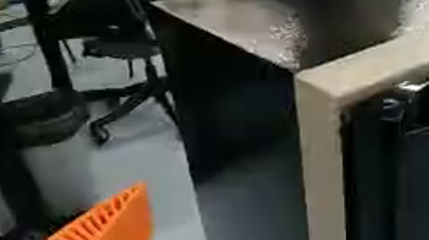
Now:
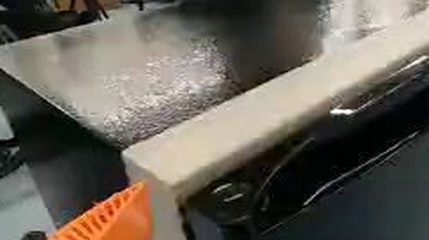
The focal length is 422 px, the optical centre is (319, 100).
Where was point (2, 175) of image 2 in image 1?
[115, 118]
